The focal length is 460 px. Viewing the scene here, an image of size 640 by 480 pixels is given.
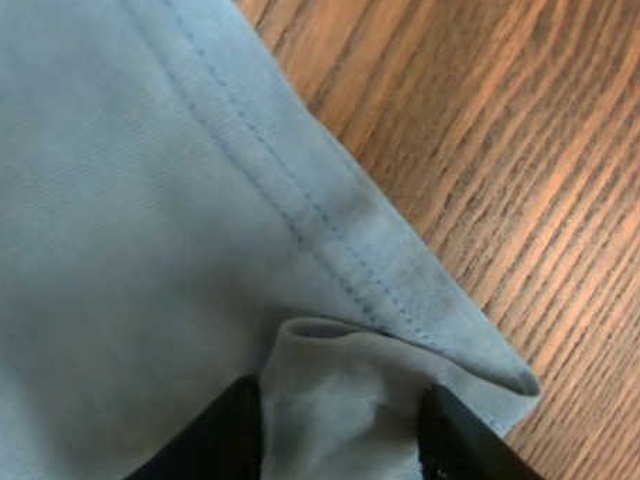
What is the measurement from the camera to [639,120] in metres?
0.088

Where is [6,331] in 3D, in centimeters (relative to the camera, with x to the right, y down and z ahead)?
(-6.1, 1.8, 9.1)

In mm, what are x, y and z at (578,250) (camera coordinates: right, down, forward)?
(54, 2, 93)

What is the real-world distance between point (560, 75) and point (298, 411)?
8.3cm

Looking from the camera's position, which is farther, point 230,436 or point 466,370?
point 466,370

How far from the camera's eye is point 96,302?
0.091m

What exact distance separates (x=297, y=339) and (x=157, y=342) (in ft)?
0.092

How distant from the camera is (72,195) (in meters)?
0.086

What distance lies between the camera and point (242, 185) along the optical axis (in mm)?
87

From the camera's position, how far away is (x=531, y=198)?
0.090 metres

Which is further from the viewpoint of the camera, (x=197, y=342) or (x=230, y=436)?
(x=197, y=342)

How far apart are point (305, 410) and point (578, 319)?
0.062m

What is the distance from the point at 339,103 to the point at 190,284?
45mm

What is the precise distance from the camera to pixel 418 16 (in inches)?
3.23

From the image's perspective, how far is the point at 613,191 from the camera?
0.298 feet

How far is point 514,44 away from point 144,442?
0.356 feet

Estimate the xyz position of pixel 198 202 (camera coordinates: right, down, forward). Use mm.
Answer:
(-23, -7, 88)

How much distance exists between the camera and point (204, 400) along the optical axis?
96 millimetres

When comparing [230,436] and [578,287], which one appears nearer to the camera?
[230,436]

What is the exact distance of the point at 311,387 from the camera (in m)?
0.091

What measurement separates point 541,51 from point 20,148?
3.83 inches
